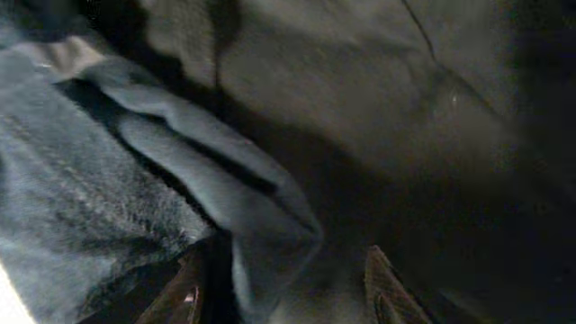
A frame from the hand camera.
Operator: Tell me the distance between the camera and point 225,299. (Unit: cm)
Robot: 9.1 cm
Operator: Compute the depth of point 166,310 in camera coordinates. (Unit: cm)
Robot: 6.8 cm
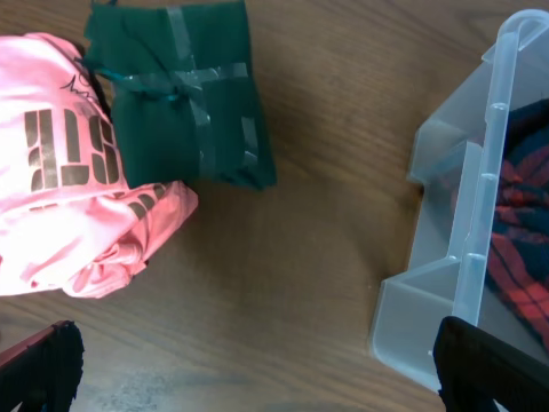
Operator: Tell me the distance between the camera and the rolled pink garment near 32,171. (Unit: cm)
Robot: 25.6 cm
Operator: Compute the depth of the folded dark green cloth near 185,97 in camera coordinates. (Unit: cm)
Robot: 28.9 cm
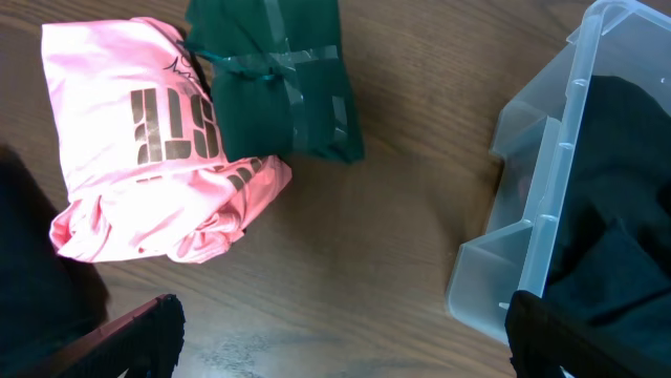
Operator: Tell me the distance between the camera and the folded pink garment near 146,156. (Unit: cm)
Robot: 26.3 cm
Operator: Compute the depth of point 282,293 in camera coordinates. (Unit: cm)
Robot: 29.7 cm
